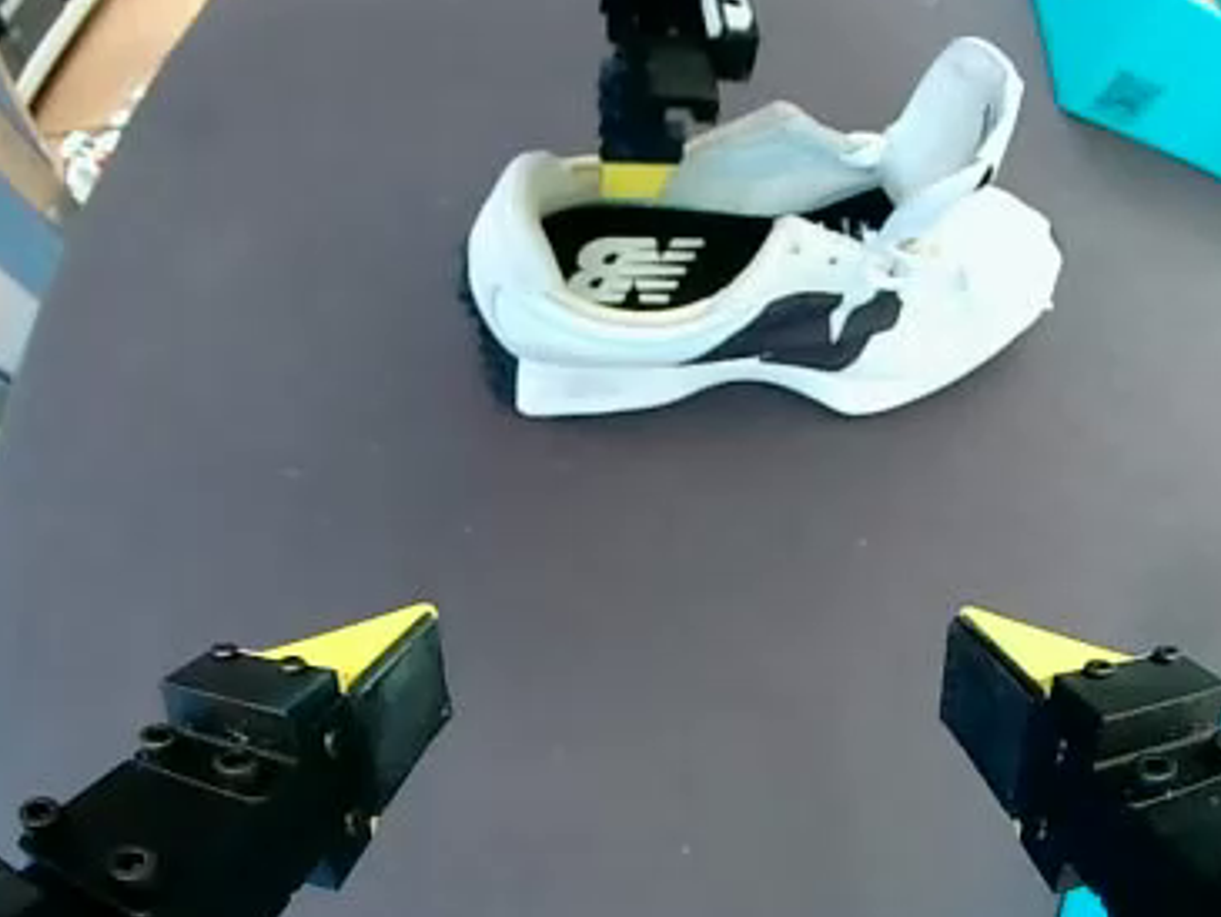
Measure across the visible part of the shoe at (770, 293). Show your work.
True span ~ 12.2 cm
Edges: (728, 130), (796, 392)
Apparent span = sqrt((796 - 728)**2 + (392 - 130)**2) = 271 px
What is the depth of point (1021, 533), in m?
0.33
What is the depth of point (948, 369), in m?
0.32
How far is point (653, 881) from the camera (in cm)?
25.3
